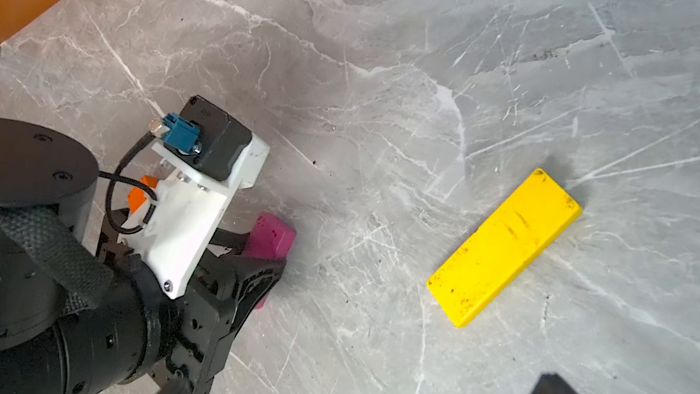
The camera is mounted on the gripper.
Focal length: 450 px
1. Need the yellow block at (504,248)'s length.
close to 0.090 meters
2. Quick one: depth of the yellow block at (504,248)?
It's roughly 0.245 meters from the lens.
